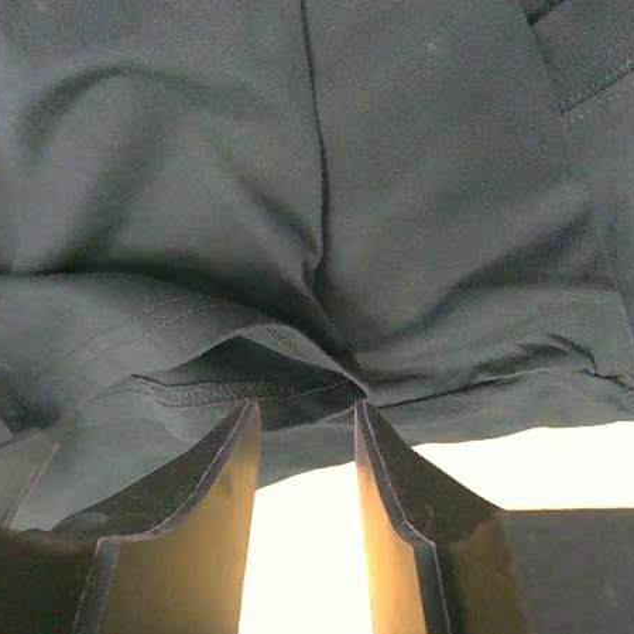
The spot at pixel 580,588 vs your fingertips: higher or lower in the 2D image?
lower
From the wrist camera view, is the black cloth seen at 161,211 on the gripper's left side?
yes
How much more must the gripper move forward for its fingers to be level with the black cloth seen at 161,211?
about 7.9 cm
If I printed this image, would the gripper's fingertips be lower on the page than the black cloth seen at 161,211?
yes
